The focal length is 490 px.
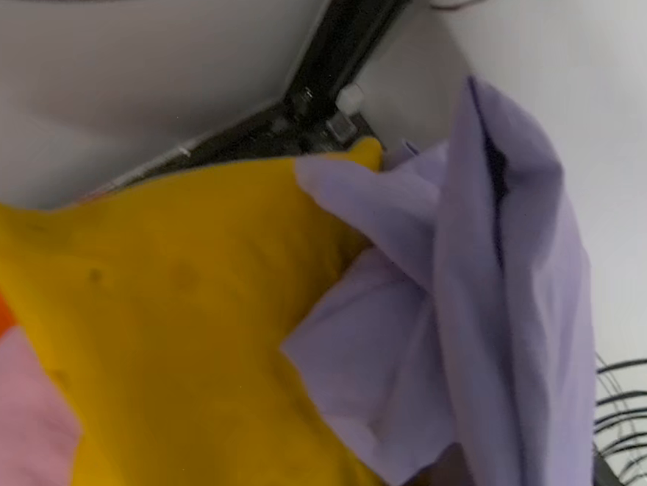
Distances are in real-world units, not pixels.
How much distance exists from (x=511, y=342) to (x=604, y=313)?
0.777 ft

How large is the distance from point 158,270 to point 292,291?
4.0cm

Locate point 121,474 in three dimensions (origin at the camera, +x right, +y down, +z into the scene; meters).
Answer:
(-0.050, 0.056, 0.135)

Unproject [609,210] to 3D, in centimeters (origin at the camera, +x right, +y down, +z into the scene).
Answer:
(17.1, -1.8, 27.2)

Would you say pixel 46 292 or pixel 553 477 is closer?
pixel 553 477

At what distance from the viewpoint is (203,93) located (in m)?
0.30

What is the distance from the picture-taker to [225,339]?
5.95 inches

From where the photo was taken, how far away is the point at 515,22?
0.26 meters

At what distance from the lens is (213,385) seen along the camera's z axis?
0.15 metres

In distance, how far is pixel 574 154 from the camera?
0.890ft

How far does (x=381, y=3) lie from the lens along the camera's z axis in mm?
283

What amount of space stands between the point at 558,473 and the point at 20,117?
22.4 centimetres

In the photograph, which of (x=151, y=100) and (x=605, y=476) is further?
(x=605, y=476)

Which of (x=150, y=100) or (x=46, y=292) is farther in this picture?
(x=150, y=100)

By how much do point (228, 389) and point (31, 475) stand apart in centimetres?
7.7

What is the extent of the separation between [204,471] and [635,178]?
0.25m

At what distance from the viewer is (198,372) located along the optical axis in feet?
0.48

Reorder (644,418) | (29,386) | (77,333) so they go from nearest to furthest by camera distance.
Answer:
(77,333), (29,386), (644,418)

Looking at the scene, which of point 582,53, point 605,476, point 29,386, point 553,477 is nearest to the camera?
point 553,477

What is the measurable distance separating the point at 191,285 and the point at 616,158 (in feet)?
0.76

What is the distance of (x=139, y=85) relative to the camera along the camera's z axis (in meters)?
0.25

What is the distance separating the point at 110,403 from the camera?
0.14 m

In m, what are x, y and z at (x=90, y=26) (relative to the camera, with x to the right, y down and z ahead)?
(-0.083, -0.073, 0.197)
